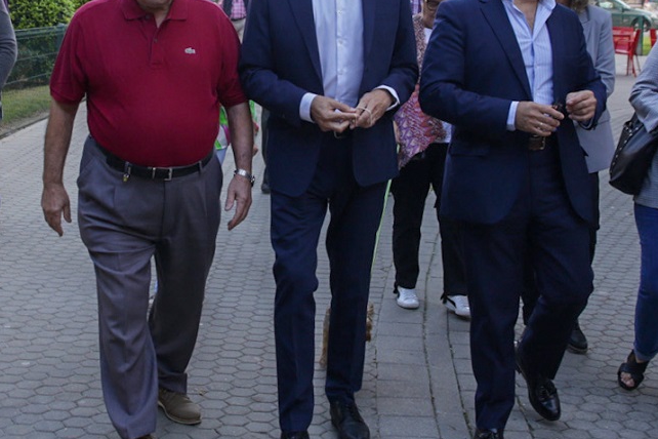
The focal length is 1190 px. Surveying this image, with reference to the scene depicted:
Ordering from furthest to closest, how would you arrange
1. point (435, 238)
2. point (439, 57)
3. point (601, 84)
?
point (435, 238) > point (601, 84) > point (439, 57)

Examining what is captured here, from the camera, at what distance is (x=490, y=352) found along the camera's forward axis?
435cm

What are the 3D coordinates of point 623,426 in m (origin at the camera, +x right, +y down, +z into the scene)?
(1.15, 0.80, 4.87)

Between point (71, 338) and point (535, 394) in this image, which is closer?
point (535, 394)

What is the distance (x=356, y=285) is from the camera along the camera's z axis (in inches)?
171

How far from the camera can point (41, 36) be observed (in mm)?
15635

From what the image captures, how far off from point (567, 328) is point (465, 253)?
504 mm

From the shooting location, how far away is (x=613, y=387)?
5.35m

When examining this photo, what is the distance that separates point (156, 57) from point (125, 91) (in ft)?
0.52

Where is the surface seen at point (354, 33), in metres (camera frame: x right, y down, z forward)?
(0.09, -0.67, 4.26)

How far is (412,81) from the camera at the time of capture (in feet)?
14.2

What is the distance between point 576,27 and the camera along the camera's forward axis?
4.38 metres

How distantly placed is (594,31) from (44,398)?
9.82 ft

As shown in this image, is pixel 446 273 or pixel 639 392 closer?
pixel 639 392

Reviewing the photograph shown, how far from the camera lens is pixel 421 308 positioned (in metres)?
6.46

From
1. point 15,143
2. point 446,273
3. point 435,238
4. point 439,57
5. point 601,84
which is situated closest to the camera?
point 439,57

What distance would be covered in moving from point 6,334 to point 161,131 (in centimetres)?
220

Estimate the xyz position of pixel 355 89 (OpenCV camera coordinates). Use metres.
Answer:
(0.09, -0.47, 4.29)

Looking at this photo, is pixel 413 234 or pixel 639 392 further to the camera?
pixel 413 234

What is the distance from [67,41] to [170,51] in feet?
1.25

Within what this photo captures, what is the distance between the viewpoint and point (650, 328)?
511cm

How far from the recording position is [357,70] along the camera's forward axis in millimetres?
4282

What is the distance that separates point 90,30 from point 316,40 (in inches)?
31.1
